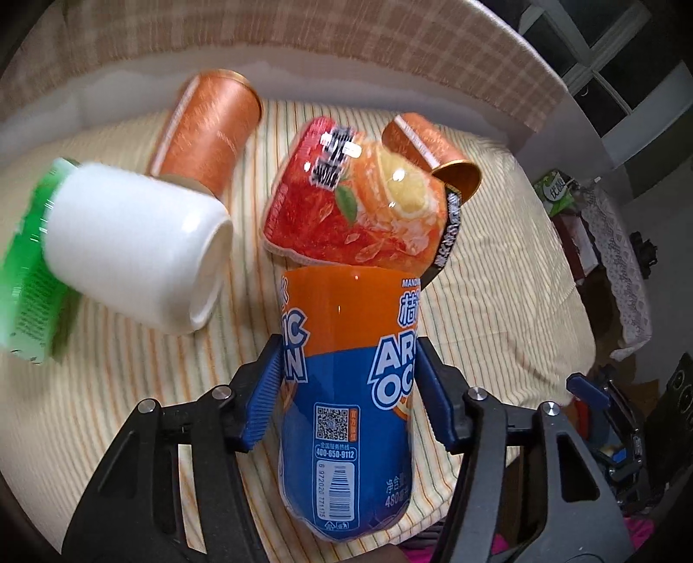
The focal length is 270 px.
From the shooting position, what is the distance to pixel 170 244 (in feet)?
0.280

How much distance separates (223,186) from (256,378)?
116 mm

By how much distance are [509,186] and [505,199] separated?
3.7 cm

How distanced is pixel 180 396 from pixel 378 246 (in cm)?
13.7

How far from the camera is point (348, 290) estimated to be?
88 mm

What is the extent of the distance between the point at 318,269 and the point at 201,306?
0.218 feet

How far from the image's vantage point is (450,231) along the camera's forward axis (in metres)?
0.131

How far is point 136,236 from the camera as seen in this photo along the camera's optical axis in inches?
3.15

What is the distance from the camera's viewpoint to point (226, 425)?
6.4 cm

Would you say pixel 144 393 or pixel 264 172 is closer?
pixel 144 393

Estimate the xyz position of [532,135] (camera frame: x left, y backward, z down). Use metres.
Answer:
(-0.395, -0.411, -0.297)

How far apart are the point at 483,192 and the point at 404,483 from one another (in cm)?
31.7

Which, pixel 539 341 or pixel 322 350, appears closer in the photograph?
pixel 322 350

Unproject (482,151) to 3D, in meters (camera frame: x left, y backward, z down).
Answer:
(-0.202, -0.331, -0.184)

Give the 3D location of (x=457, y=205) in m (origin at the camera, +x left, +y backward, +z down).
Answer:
(-0.061, -0.136, -0.039)

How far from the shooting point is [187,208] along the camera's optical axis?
0.093 m

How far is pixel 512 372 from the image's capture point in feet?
0.678

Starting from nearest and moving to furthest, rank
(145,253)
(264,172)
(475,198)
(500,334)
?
(145,253), (264,172), (500,334), (475,198)

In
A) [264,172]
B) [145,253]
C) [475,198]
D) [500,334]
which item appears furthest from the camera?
[475,198]

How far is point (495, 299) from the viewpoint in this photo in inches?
9.04

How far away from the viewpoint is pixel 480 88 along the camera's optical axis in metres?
0.278

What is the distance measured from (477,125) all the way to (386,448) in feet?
1.548

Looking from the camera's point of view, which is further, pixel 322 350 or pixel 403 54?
pixel 403 54
